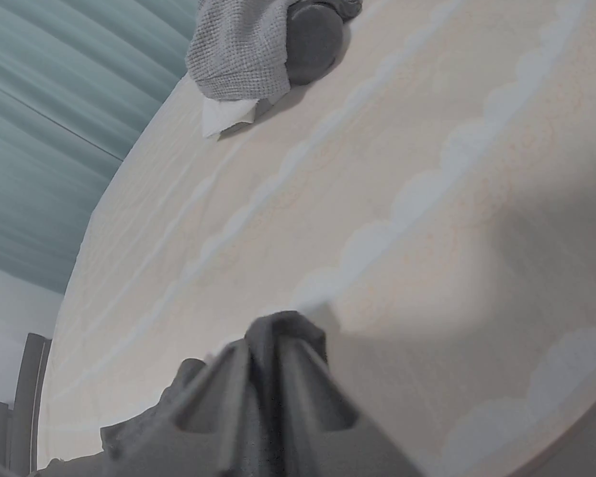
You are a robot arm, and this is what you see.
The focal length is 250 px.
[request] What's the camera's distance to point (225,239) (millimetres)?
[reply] 164
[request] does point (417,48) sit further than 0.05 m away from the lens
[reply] Yes.
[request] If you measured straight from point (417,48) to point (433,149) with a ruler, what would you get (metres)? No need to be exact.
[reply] 0.08
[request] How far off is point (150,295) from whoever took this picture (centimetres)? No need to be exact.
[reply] 21
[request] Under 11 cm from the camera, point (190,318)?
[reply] No.
